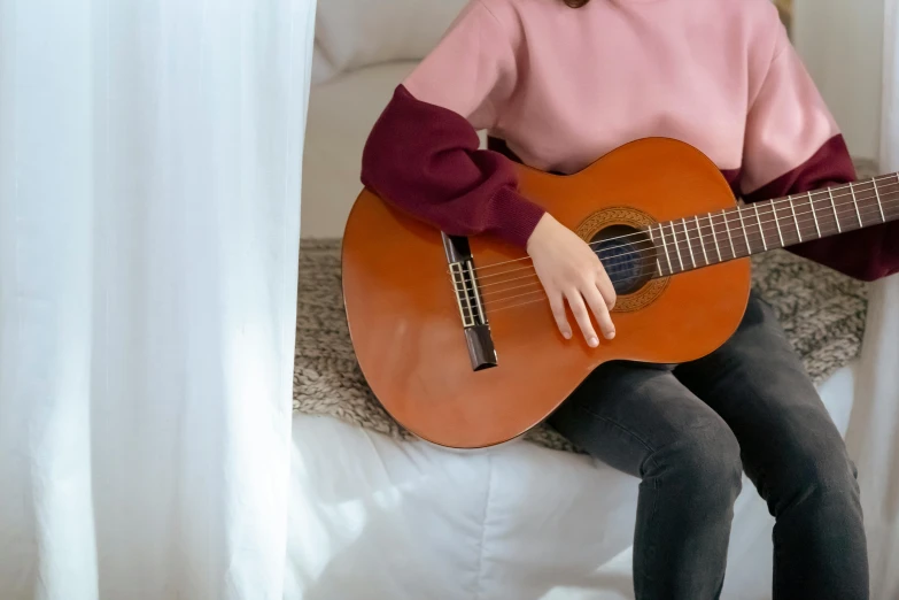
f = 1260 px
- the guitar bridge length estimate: 0.17 m
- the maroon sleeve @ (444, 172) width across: 0.13 m
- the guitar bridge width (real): 0.03 m
